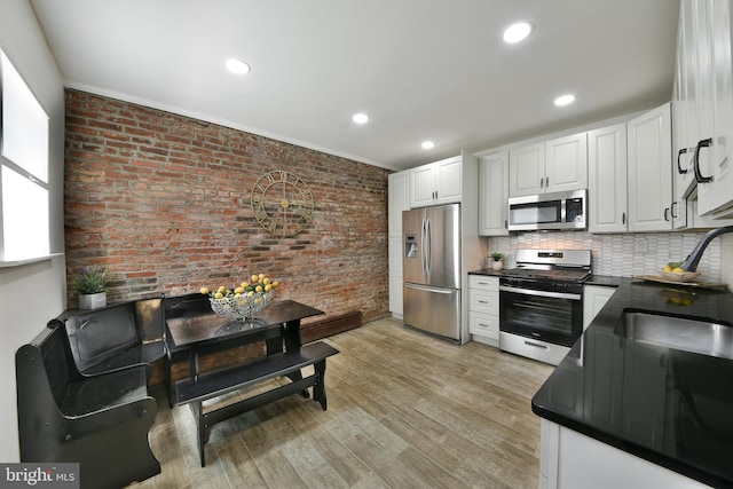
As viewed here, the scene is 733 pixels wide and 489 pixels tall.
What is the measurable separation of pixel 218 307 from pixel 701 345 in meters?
2.71

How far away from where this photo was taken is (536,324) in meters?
2.86

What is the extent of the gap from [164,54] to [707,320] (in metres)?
3.43

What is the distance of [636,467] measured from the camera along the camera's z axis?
20.5 inches

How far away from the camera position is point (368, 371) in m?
2.73

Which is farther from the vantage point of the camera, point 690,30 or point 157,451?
point 157,451

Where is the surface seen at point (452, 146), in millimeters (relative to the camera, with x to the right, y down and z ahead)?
(1177, -1340, 3684)

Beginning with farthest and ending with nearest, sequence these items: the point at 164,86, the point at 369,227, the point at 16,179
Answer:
the point at 369,227, the point at 164,86, the point at 16,179

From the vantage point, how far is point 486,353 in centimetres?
311

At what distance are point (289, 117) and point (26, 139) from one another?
72.1 inches

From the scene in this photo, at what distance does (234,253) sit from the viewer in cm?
291

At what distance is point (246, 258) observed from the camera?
299 centimetres

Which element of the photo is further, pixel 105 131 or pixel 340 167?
pixel 340 167

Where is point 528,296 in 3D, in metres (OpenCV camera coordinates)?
(1.74, 0.55, 2.91)

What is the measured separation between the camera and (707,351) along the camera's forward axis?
1229 millimetres

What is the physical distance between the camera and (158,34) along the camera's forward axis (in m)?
1.67

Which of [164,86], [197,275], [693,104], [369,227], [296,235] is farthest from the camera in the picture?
[369,227]

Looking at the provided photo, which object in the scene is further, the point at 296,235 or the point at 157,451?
the point at 296,235

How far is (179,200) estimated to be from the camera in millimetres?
2590

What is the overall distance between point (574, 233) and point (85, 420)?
171 inches

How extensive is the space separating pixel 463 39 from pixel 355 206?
8.43ft

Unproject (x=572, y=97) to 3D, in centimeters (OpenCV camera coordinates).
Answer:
(184, -131, 242)

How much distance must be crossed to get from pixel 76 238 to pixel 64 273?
27 cm
